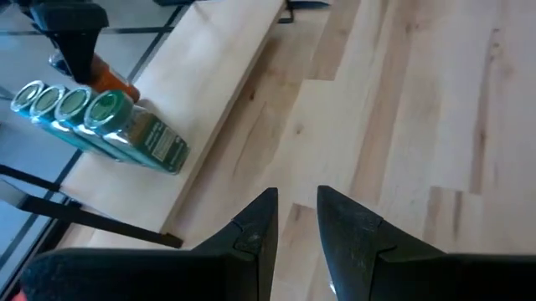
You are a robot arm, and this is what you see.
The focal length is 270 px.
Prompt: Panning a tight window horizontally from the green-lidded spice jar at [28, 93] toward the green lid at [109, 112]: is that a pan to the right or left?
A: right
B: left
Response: A

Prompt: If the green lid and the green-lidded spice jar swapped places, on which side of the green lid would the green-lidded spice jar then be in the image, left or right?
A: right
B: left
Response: A

